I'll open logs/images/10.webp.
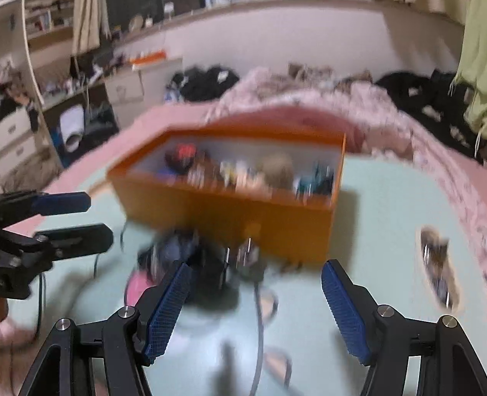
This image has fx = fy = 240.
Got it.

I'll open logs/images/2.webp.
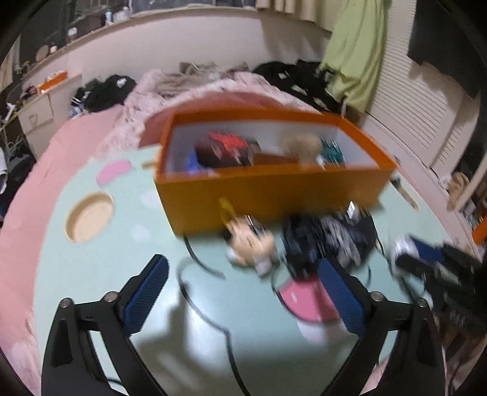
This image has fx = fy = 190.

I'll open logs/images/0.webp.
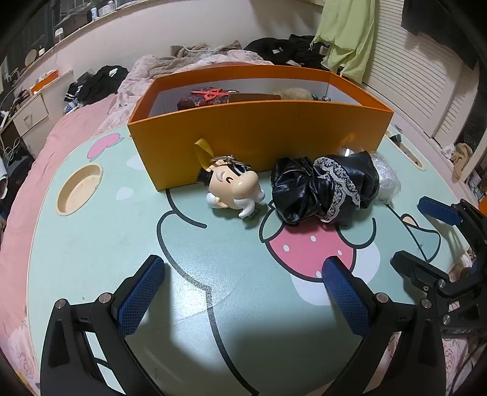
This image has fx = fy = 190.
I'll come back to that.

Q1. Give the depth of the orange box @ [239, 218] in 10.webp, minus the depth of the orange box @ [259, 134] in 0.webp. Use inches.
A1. 2.2 inches

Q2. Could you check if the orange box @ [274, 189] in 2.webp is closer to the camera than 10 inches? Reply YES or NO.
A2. YES

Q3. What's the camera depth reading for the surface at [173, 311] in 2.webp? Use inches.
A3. roughly 4.5 inches

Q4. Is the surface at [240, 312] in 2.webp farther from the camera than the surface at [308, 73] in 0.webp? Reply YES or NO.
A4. NO

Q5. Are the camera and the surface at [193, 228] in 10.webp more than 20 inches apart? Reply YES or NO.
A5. NO

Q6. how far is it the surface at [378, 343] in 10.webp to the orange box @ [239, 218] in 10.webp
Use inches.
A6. roughly 5.4 inches

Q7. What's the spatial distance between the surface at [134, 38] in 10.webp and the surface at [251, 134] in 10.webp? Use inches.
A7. roughly 74.4 inches

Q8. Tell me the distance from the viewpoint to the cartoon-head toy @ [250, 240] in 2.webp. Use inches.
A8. roughly 4.9 inches

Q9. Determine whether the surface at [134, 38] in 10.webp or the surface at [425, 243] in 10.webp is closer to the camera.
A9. the surface at [425, 243] in 10.webp

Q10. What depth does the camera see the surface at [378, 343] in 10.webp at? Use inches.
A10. roughly 2.1 inches

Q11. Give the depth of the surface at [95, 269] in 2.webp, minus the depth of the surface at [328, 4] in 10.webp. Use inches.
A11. -29.4 inches

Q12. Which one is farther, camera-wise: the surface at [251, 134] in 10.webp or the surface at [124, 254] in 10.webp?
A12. the surface at [251, 134] in 10.webp

